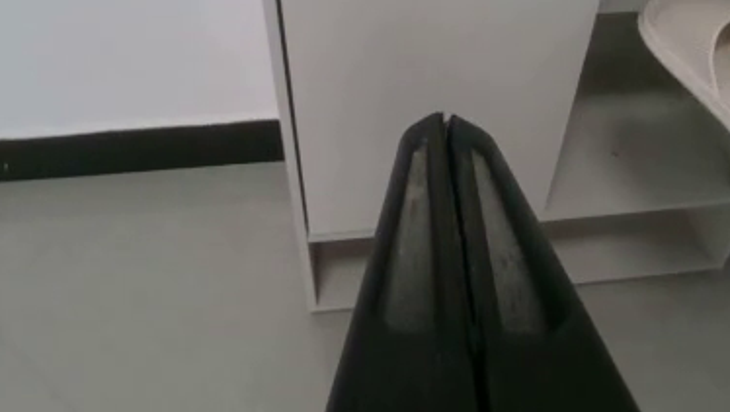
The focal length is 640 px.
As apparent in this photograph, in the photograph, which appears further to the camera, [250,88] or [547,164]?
[250,88]

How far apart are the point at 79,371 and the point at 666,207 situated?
51.4 centimetres

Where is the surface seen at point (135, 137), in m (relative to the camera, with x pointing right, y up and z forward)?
(-0.230, 0.070, 0.647)

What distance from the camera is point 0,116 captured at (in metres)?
0.623

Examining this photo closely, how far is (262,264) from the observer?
0.611m

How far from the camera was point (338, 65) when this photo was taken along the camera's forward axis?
0.379 metres

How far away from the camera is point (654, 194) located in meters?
0.538

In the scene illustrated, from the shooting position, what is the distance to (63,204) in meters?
0.657

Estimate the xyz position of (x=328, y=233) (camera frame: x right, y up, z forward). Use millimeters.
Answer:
(-27, -20, 492)

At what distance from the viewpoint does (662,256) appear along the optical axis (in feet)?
2.007

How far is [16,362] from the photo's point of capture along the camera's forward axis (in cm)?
55.8

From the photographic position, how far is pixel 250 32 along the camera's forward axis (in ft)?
1.924

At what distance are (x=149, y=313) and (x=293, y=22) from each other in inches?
13.36

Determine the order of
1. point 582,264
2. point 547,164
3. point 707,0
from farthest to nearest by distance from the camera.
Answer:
point 582,264
point 547,164
point 707,0

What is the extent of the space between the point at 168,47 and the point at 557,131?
0.362 metres

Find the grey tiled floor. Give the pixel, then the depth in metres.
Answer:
[65, 315], 0.585 metres

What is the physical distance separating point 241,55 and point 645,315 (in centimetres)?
45.0

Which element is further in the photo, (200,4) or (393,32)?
(200,4)
